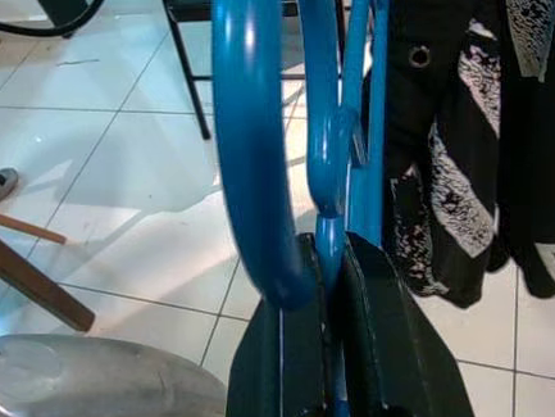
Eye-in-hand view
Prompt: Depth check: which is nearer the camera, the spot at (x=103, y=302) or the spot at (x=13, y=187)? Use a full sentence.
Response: The nearer to the camera, of the spot at (x=103, y=302) and the spot at (x=13, y=187), is the spot at (x=103, y=302).

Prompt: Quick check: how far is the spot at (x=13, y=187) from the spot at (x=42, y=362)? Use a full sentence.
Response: The distance separating the spot at (x=13, y=187) and the spot at (x=42, y=362) is roughly 48.6 inches.

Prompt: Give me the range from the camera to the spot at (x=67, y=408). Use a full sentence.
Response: The camera's distance to the spot at (x=67, y=408) comes out to 15.6 inches.

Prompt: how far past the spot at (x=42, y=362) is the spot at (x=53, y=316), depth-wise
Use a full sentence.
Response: Relative to the camera, the spot at (x=53, y=316) is deeper than the spot at (x=42, y=362) by 32.2 inches.

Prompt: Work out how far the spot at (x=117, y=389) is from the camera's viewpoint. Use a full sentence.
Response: Seen from the camera, the spot at (x=117, y=389) lies at a depth of 17.0 inches.

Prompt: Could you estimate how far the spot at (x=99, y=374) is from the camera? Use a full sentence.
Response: Looking through the camera, the spot at (x=99, y=374) is about 16.6 inches away.

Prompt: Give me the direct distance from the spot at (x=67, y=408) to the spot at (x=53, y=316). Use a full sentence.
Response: The spot at (x=53, y=316) lies at a distance from the spot at (x=67, y=408) of about 35.5 inches.

